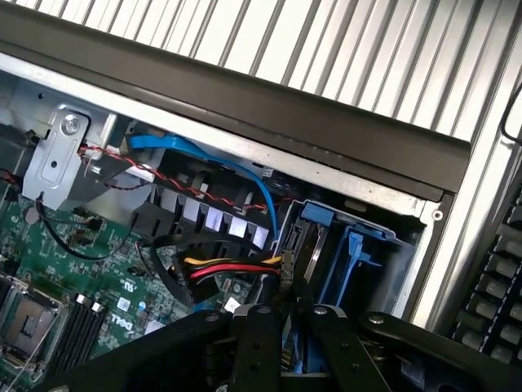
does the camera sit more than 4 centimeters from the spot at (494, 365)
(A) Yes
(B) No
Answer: A
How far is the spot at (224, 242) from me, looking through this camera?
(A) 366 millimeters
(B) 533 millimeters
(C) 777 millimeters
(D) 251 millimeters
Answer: D
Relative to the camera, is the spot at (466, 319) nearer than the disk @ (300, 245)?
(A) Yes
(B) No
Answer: B
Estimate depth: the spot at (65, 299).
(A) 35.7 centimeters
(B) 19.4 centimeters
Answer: A
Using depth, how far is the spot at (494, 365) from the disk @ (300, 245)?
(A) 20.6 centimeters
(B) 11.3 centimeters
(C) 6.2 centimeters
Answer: B
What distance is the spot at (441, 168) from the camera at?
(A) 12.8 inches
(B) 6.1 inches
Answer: B
